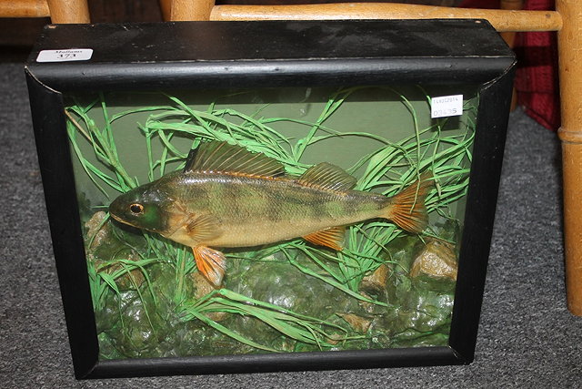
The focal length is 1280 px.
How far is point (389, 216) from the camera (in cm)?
117.9
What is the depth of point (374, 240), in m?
1.21
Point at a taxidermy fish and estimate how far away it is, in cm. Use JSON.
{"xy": [259, 204], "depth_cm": 115.8}
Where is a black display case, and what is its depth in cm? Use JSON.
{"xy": [295, 126], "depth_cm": 115.2}
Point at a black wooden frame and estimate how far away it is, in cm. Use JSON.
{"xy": [269, 67], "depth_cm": 108.3}
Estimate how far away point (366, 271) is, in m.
1.23
